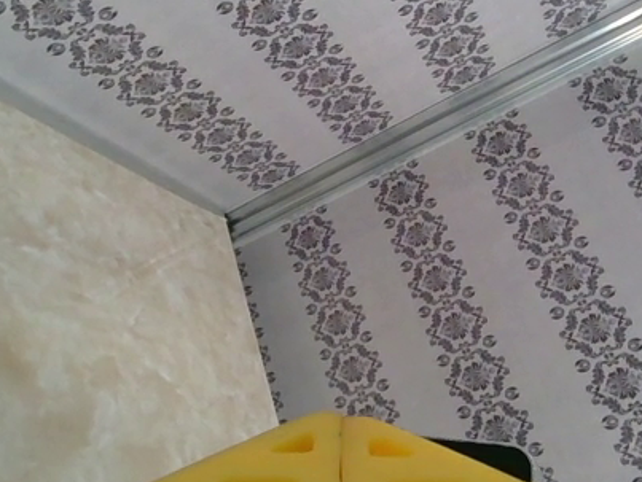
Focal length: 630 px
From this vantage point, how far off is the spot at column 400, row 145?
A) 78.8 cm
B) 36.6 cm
A

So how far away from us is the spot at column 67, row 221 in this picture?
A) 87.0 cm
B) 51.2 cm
B

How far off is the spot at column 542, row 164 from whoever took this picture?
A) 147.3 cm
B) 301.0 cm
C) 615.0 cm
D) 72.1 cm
D

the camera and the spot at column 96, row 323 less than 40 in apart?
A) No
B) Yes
B

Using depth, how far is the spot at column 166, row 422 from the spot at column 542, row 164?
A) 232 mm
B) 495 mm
B

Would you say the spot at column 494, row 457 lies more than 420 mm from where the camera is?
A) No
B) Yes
A

